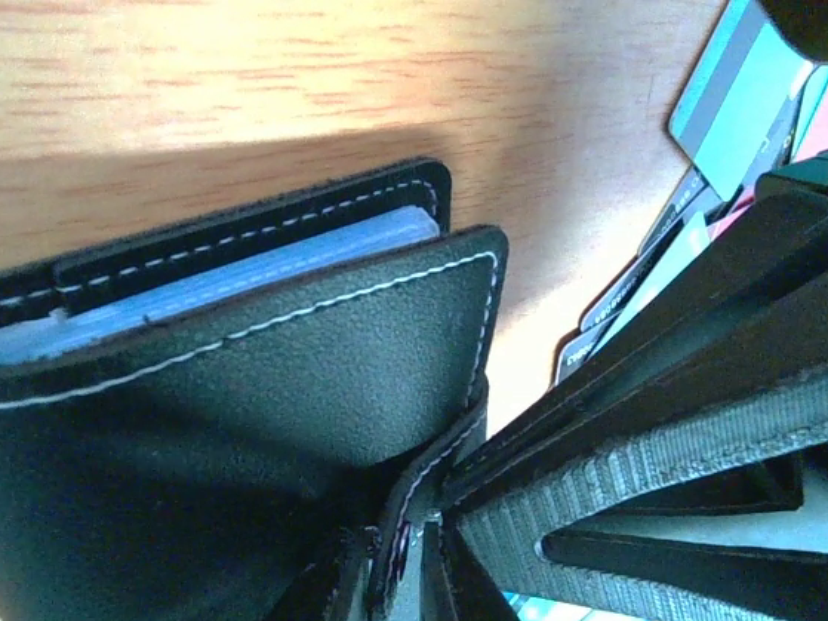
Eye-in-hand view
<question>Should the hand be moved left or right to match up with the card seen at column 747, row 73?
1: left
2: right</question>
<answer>2</answer>
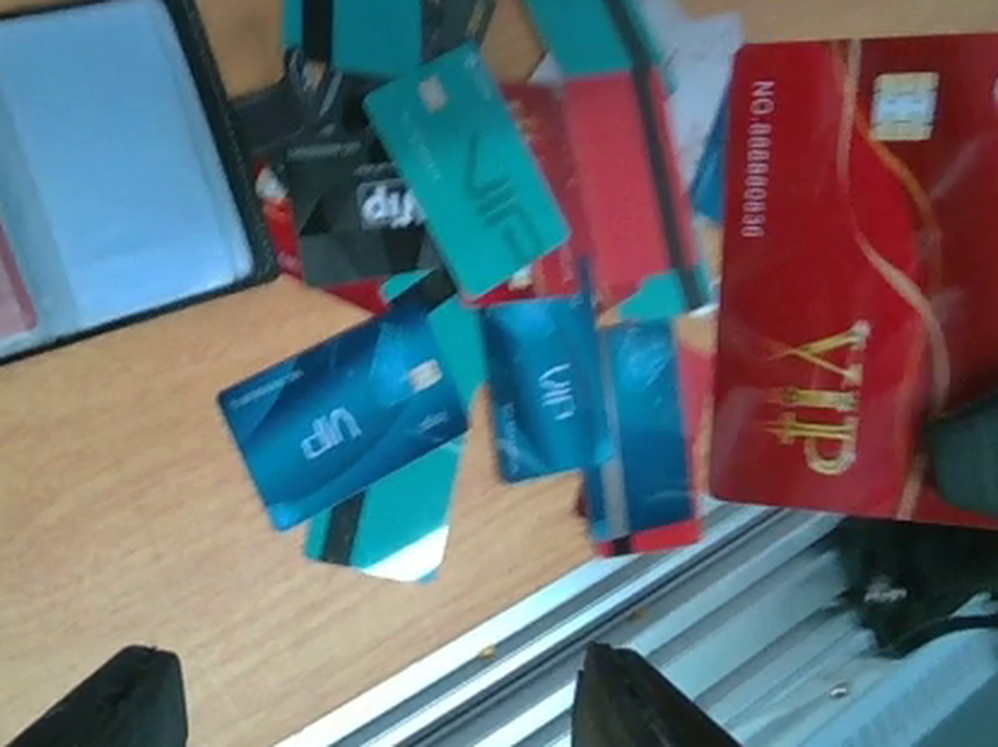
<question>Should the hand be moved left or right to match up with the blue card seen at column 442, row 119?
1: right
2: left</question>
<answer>1</answer>
